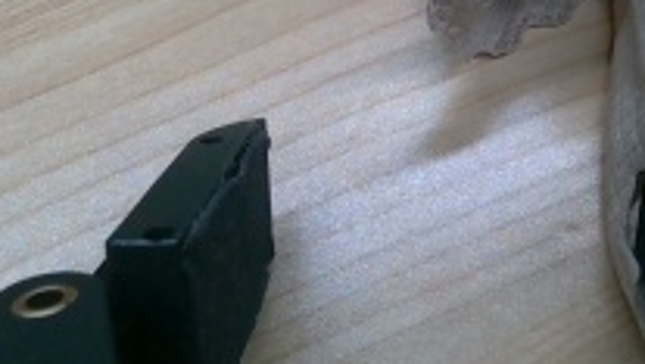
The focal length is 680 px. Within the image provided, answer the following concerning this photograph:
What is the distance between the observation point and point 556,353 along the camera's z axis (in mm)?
99

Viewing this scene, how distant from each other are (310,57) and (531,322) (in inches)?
2.42

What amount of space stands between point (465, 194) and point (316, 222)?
0.03m

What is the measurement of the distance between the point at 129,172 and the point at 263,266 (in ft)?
0.11

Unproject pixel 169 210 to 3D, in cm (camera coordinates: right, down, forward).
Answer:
(-1.6, 0.3, 7.4)

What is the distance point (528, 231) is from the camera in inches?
4.23

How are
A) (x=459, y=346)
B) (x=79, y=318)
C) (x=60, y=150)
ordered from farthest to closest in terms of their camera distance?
(x=60, y=150)
(x=459, y=346)
(x=79, y=318)

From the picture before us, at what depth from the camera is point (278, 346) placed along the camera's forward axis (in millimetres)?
103

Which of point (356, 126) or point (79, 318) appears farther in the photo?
point (356, 126)

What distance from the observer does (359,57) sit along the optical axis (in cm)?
12.6

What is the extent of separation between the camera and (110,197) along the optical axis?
0.12 meters

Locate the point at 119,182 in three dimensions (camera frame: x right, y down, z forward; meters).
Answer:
(-0.034, 0.000, 0.118)

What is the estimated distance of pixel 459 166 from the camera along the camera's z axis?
11.4cm

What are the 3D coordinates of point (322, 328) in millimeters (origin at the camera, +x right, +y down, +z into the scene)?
(0, 22, 104)

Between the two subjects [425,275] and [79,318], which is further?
[425,275]

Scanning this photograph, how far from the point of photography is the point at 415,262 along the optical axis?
0.11 metres

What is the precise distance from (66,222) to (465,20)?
77 millimetres

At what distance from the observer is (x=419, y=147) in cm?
11.6

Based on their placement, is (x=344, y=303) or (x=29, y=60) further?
(x=29, y=60)

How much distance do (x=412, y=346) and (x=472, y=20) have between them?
0.06 m

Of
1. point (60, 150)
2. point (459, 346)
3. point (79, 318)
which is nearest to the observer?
point (79, 318)

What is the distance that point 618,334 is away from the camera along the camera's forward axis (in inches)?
3.90
